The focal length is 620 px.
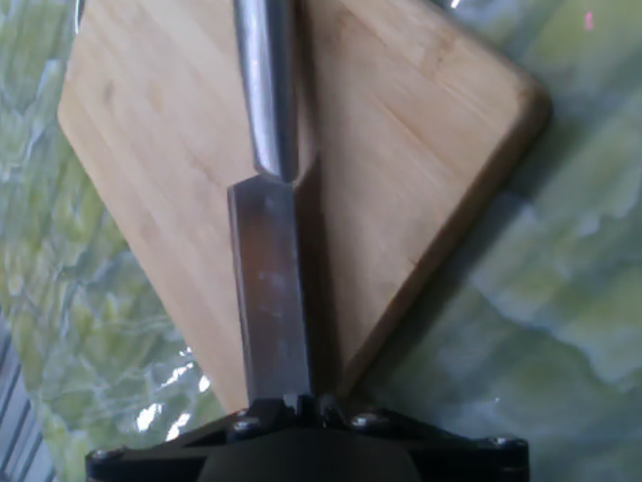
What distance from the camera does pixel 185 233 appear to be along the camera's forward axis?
363mm

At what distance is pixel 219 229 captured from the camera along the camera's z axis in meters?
0.338

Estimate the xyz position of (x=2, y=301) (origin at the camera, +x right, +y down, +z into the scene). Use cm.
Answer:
(-35.2, 6.7, 68.6)

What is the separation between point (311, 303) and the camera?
0.940ft

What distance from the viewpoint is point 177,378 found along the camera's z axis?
0.416 meters

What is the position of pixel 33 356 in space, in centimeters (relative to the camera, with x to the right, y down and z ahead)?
(-28.7, 11.6, 62.2)

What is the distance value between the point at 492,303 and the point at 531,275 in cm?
2.0

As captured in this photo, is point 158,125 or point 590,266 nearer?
point 590,266

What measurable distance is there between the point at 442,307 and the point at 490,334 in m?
0.024

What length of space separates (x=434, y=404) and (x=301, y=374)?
0.065m

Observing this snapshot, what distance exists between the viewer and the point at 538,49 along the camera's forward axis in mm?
217

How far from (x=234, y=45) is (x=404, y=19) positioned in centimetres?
11.1

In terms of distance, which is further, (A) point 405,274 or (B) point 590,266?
(A) point 405,274

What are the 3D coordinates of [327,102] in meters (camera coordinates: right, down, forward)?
(0.003, -0.061, 0.270)

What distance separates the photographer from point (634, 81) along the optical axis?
7.69 inches

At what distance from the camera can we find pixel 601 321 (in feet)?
0.684

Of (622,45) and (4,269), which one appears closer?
(622,45)

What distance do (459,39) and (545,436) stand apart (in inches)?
5.77

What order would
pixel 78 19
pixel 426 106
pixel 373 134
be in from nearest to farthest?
pixel 426 106 < pixel 373 134 < pixel 78 19

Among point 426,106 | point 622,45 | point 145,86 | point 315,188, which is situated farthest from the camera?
point 145,86

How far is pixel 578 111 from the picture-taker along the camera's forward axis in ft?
0.684

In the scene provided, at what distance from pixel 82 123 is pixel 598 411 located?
391 millimetres

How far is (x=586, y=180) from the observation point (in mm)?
208
